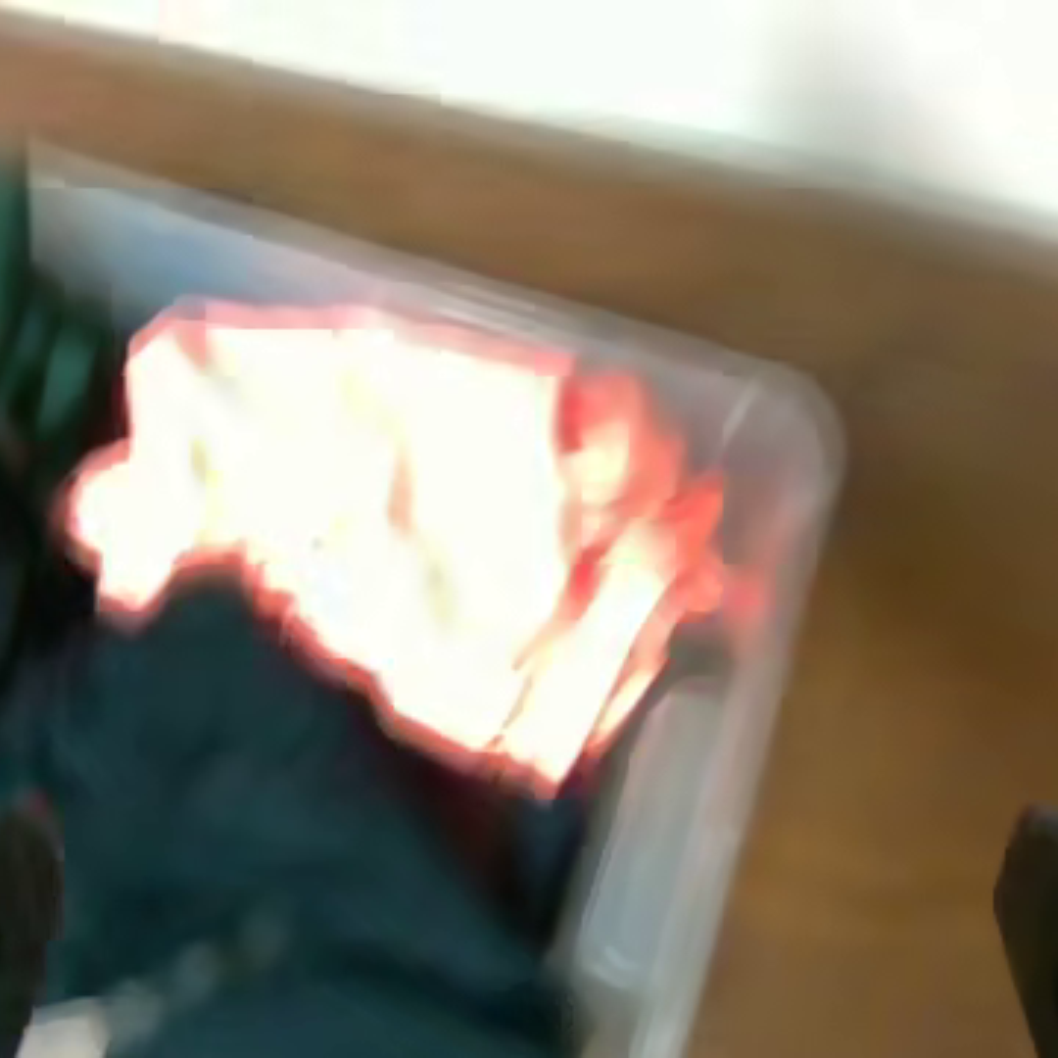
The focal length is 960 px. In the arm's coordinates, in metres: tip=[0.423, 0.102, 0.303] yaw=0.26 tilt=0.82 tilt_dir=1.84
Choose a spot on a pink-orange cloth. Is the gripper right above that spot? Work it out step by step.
Pink-orange cloth: at (389, 515)
Going straight down, the gripper lands at: (535, 907)
Gap right in the image ≈ -0.047 m
Gap up in the image ≈ 0.118 m
Image right, in the arm's axes = (cos(yaw), sin(yaw)) = (cos(0.26), sin(0.26)) = (0.966, 0.257)
Image up, in the arm's axes = (-sin(yaw), cos(yaw)) = (-0.257, 0.966)
Move = gap right × image right + gap up × image up = -0.047 × (0.966, 0.257) + 0.118 × (-0.257, 0.966) = (-0.076, 0.102) m
Target = tip + move = (0.423, 0.102) + (-0.076, 0.102) = (0.347, 0.204) m
Length of the move = √((-0.076)² + 0.102²) = 0.127 m
Lined up (within 0.02 m)? 0.127 ≥ 0.02, so no
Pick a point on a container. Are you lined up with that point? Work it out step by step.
Container: at (753, 636)
Going straight down, the gripper lands at: (535, 907)
Gap right in the image ≈ 0.072 m
Gap up in the image ≈ 0.082 m
Image right, in the arm's axes = (cos(yaw), sin(yaw)) = (cos(0.26), sin(0.26)) = (0.966, 0.257)
Image up, in the arm's axes = (-sin(yaw), cos(yaw)) = (-0.257, 0.966)
Move = gap right × image right + gap up × image up = 0.072 × (0.966, 0.257) + 0.082 × (-0.257, 0.966) = (0.048, 0.098) m
Target = tip + move = (0.423, 0.102) + (0.048, 0.098) = (0.471, 0.200) m
Length of the move = √(0.048² + 0.098²) = 0.109 m
Lined up (within 0.02 m)? 0.109 ≥ 0.02, so no
